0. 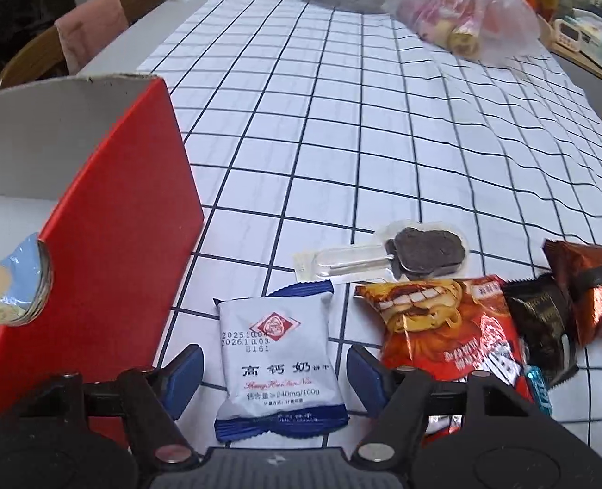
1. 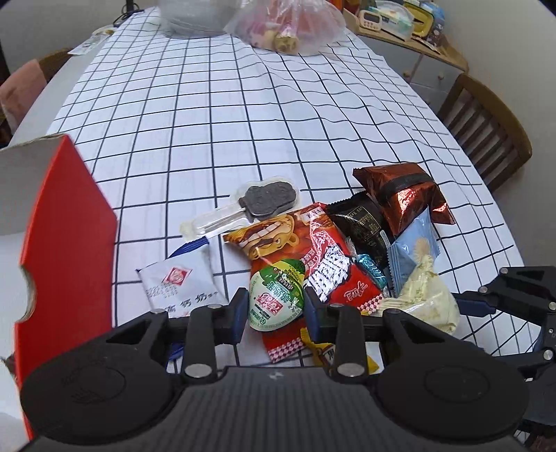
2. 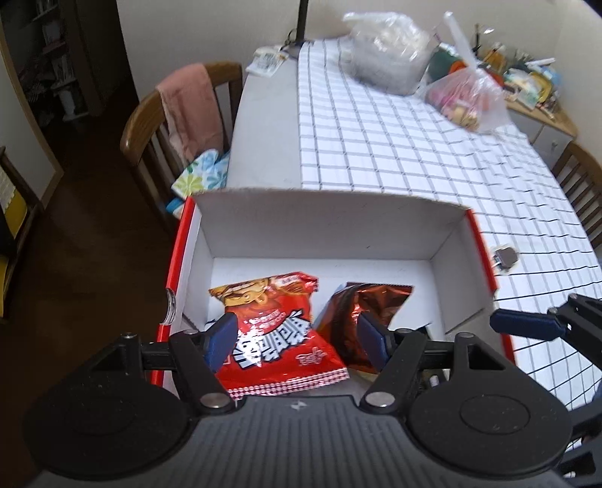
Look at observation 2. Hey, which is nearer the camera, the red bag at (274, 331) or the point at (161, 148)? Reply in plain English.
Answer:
The nearer to the camera, of the red bag at (274, 331) and the point at (161, 148), is the red bag at (274, 331).
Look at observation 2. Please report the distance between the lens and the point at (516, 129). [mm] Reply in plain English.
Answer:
The photo places the point at (516, 129) at a depth of 601 mm.
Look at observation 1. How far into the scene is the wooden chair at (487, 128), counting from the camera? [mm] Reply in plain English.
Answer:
Measured from the camera, the wooden chair at (487, 128) is 700 mm away.
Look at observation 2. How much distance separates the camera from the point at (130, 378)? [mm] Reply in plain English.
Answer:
The camera sees the point at (130, 378) at a depth of 61 mm.
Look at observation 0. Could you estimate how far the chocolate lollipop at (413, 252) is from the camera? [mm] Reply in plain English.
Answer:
The estimated depth of the chocolate lollipop at (413, 252) from the camera is 205 mm.
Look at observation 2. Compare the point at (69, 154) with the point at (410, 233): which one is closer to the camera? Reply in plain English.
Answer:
Between the point at (69, 154) and the point at (410, 233), the one that comes first in depth is the point at (410, 233).
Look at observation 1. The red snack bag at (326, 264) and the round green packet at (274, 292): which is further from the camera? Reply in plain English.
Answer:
Ranking the red snack bag at (326, 264) and the round green packet at (274, 292) by depth, the farther comes out as the red snack bag.
